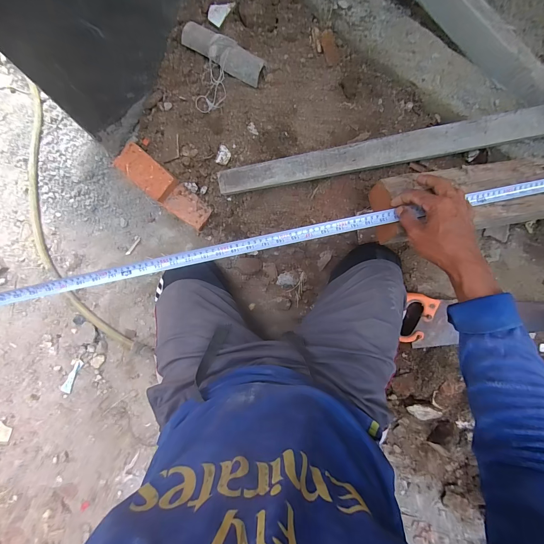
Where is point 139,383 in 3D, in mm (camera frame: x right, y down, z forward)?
(-378, 317, 814)

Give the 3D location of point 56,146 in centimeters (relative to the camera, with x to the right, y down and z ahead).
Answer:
(-67.1, -39.1, 88.7)

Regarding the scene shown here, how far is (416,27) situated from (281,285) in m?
0.68

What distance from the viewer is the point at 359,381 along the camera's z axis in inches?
19.77

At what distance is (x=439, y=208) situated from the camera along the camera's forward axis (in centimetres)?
39.8

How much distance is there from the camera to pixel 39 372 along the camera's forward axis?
80.9 cm

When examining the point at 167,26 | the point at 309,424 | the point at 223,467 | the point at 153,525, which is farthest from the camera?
the point at 167,26

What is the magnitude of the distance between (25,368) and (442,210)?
1.08 meters

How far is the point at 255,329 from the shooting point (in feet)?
2.66

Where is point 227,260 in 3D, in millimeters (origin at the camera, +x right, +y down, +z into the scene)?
(-129, -34, 819)

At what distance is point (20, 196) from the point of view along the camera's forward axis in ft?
2.89

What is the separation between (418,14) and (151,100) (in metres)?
0.71

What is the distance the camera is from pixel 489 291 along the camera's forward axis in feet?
1.18

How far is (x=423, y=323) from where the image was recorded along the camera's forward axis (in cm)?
69.3

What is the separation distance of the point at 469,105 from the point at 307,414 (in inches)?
27.96

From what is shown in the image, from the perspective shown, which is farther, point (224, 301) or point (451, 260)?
point (224, 301)

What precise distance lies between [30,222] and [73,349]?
408mm

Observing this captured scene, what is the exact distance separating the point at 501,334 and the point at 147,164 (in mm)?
809

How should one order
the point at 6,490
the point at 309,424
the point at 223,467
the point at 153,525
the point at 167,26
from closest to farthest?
the point at 153,525
the point at 223,467
the point at 309,424
the point at 167,26
the point at 6,490

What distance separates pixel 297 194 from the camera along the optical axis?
2.385ft

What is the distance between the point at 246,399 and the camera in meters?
0.39

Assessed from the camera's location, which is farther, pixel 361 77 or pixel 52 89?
pixel 361 77

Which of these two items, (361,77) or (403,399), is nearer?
(361,77)
